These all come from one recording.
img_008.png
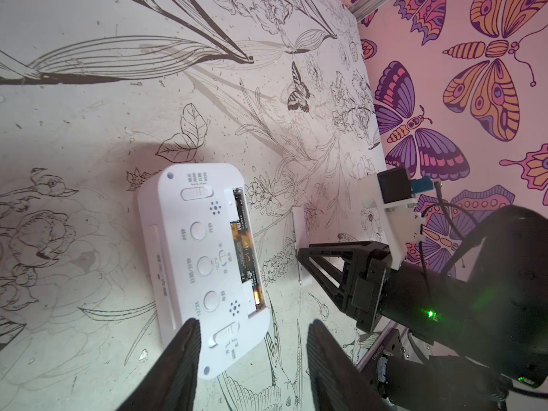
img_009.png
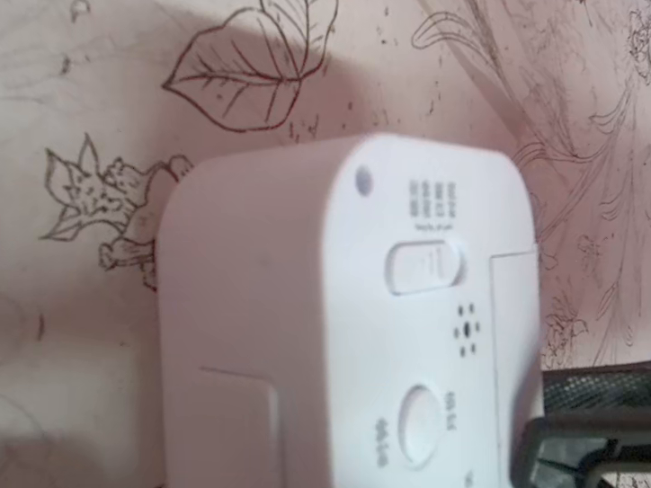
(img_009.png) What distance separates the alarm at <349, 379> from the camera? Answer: 8.7 cm
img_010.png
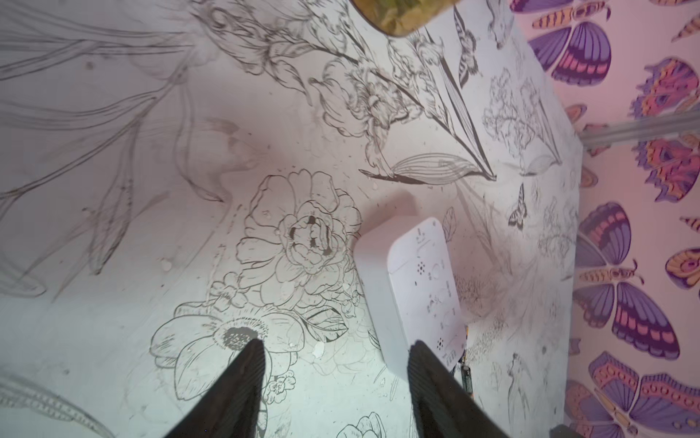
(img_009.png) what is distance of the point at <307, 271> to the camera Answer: 8.5 cm
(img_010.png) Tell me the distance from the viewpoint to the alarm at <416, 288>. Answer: 20.0 cm
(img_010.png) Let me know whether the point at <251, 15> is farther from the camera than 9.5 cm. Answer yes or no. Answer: Yes
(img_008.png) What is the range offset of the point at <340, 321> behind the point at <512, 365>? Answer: 17.2 cm
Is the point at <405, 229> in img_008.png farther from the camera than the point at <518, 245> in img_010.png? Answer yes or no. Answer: No
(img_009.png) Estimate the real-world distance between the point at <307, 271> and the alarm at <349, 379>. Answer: 1.6 cm
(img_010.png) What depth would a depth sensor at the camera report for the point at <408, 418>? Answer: 26.3 cm
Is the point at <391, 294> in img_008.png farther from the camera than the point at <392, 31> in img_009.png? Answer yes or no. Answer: Yes
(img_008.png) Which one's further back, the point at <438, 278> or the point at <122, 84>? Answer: The point at <438, 278>
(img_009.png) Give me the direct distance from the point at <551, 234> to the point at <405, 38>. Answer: 12.8 cm
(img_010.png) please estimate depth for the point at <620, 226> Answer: 60.3 cm
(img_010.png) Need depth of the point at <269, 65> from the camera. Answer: 18.1 cm
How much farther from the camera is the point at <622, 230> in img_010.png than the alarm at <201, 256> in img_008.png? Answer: 44.2 cm
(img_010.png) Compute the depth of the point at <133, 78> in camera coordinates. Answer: 13.8 cm
